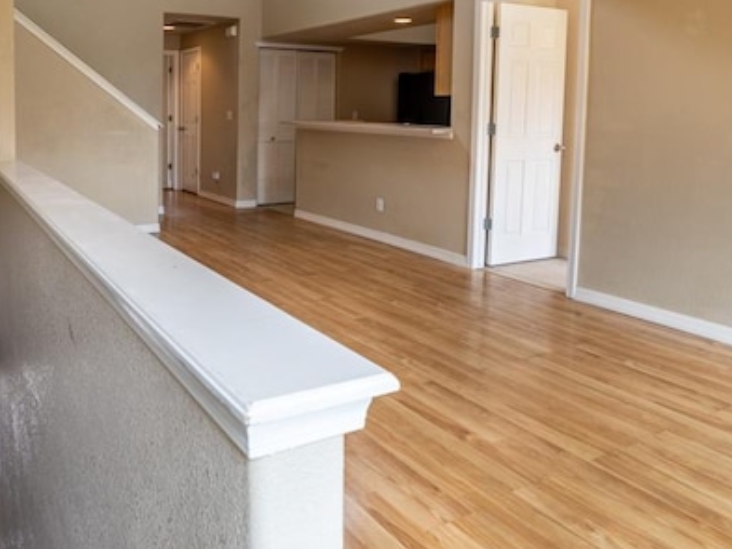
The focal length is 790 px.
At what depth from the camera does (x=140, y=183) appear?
23.0 feet

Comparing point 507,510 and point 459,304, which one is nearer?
point 507,510

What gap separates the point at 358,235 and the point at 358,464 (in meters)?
4.97

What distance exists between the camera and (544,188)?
6.49m

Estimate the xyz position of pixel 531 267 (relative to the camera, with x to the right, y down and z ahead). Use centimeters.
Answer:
(129, -5, 629)

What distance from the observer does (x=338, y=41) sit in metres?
9.77

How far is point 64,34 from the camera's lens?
27.3ft

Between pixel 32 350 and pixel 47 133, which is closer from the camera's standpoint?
pixel 32 350

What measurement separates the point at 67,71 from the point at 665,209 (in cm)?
480

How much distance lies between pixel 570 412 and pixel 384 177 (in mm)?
4248

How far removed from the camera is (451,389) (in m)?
3.51

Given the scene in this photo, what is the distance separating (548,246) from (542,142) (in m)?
0.86

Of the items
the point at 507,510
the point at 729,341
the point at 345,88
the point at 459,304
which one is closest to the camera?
the point at 507,510

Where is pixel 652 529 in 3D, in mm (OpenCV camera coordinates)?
(844, 754, 2339)

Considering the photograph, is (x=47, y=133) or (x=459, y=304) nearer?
(x=459, y=304)

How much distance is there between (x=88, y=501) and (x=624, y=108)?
3984 mm

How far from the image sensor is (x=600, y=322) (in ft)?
15.3

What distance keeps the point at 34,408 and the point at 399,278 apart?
3.47m

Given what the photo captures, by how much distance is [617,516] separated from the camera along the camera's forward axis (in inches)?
95.0

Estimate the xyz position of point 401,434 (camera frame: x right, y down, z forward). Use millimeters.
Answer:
(134, 614, 3005)

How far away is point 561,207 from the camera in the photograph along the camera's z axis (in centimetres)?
671

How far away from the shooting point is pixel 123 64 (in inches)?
342

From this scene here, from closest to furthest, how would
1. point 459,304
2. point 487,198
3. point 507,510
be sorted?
1. point 507,510
2. point 459,304
3. point 487,198
